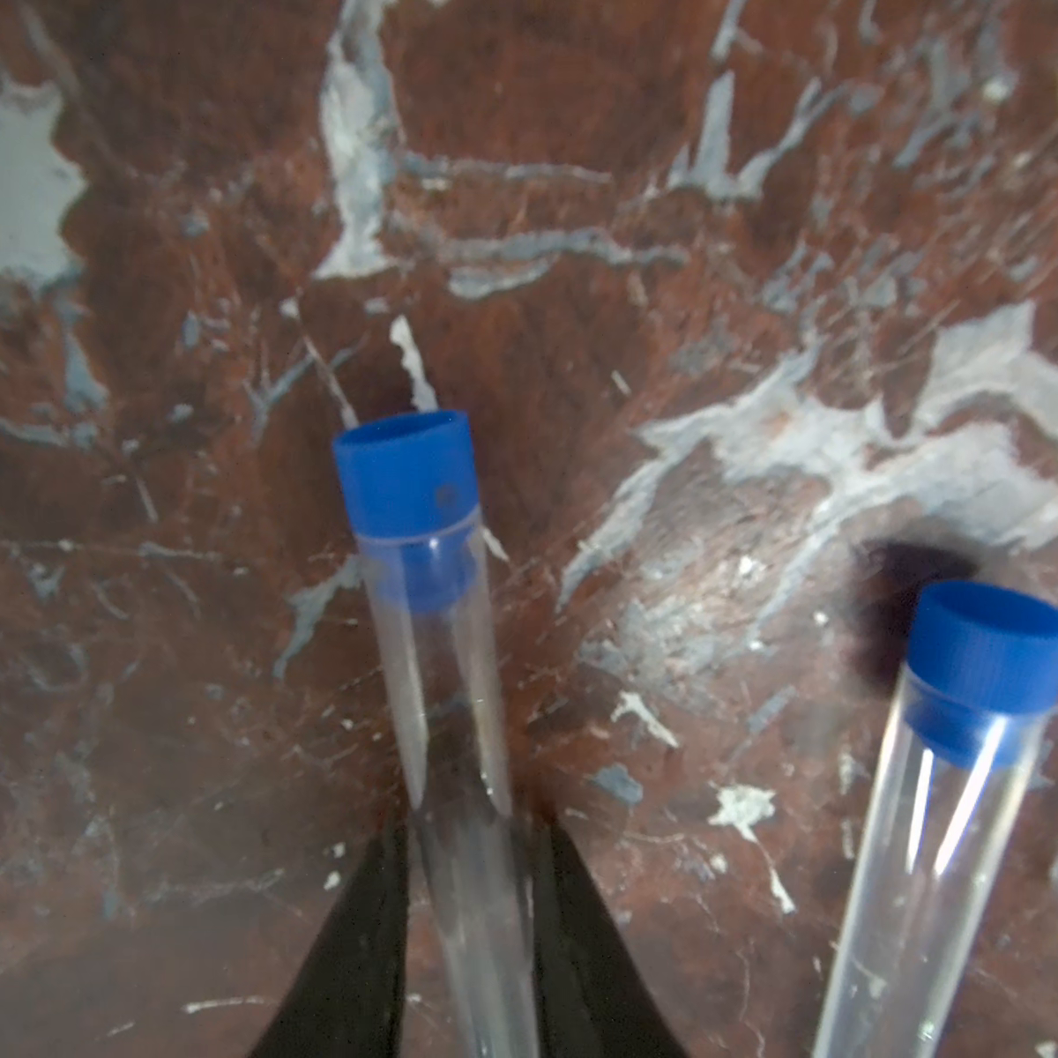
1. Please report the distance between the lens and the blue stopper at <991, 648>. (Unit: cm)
7.0 centimeters
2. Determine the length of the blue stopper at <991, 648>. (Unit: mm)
22 millimeters
